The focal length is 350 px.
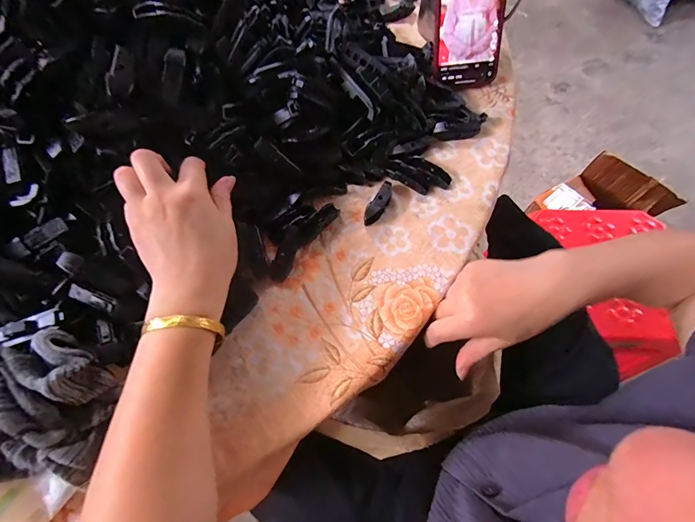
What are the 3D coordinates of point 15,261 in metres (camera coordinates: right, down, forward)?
(-0.272, 0.001, 0.283)

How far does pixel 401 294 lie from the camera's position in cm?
32.4

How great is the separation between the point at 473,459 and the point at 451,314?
136 millimetres

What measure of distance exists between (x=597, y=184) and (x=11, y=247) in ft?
4.292

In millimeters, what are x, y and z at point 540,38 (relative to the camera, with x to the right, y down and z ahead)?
(798, -918, 1426)

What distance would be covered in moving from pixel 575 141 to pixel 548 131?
0.392 ft

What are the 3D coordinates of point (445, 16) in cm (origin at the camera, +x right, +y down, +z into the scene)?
(10.8, -27.0, 38.2)

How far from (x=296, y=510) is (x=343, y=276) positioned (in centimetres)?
35.6

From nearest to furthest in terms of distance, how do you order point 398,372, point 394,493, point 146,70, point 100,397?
point 100,397, point 146,70, point 394,493, point 398,372

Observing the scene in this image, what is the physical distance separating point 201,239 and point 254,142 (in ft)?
0.387

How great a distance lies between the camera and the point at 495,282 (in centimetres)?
28.9

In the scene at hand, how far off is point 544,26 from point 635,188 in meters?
0.859

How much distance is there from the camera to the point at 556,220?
2.354 ft

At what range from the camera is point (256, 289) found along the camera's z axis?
324 mm

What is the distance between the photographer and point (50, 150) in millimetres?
276

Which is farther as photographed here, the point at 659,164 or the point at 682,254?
the point at 659,164

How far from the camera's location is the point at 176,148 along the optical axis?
1.014 ft

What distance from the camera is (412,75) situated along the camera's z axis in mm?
383

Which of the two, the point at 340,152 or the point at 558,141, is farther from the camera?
the point at 558,141

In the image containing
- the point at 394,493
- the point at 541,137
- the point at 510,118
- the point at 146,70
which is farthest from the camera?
the point at 541,137

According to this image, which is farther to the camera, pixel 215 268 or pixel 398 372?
pixel 398 372

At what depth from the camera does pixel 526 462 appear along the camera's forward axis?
0.284 metres

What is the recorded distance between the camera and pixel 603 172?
40.41 inches
